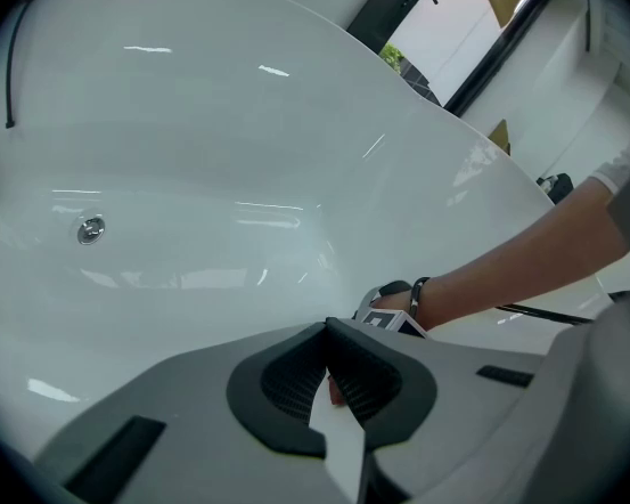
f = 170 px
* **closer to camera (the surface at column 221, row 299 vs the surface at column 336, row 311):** The surface at column 221, row 299.
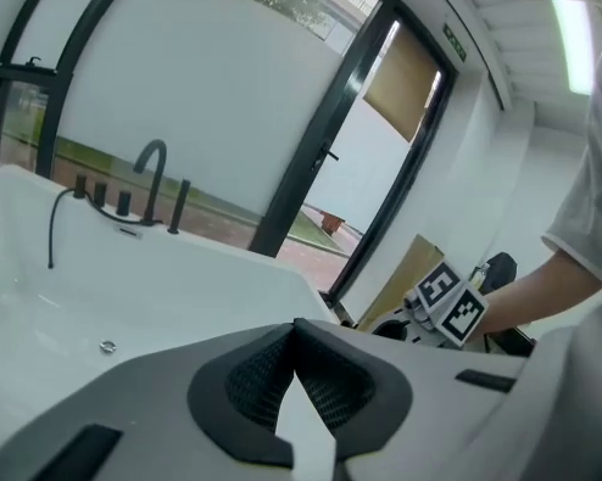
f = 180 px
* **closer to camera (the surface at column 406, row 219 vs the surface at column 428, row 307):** The surface at column 428, row 307.
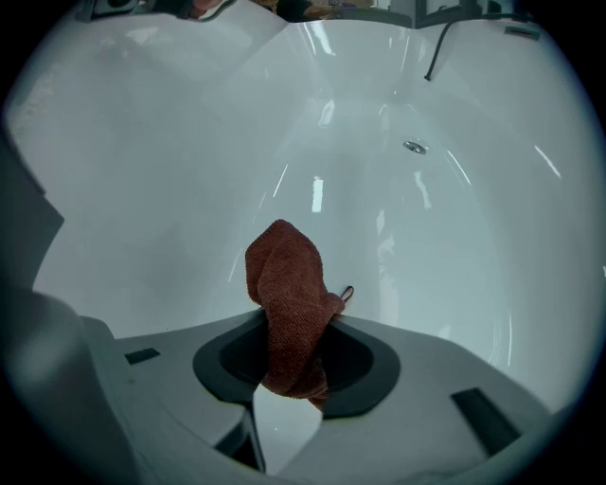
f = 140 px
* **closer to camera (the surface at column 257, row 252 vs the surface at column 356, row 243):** The surface at column 257, row 252.
